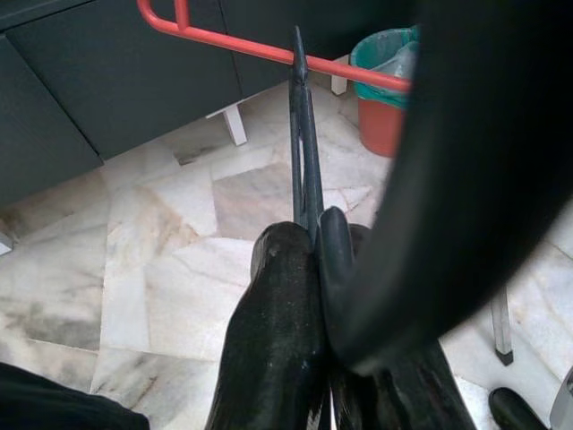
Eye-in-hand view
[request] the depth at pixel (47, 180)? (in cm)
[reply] The camera is 81.6 cm from pixel (47, 180).
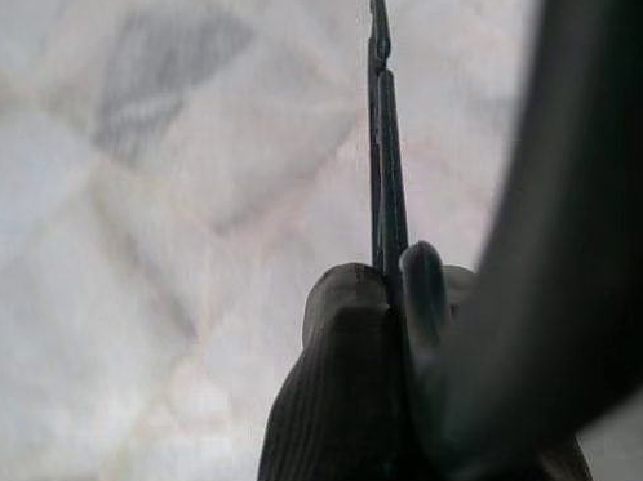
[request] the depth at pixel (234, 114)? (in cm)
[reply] The camera is 69.8 cm from pixel (234, 114).
